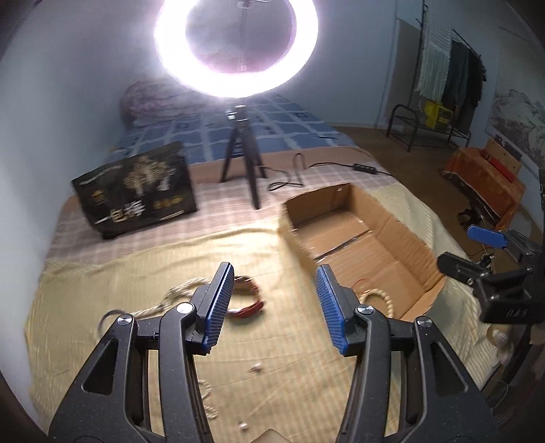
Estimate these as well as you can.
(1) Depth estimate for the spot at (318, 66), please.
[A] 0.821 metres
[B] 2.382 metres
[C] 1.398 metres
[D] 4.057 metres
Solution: C
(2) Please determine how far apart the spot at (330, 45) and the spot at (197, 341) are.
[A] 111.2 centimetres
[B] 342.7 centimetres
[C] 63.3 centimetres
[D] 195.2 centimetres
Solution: D
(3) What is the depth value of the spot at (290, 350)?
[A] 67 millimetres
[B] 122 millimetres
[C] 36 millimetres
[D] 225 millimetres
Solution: D
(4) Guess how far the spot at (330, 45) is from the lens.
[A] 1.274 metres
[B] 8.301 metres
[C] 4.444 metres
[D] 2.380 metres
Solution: A
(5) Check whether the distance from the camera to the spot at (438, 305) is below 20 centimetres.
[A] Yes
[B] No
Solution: B
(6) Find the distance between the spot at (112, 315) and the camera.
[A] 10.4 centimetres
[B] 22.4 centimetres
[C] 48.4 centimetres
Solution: B
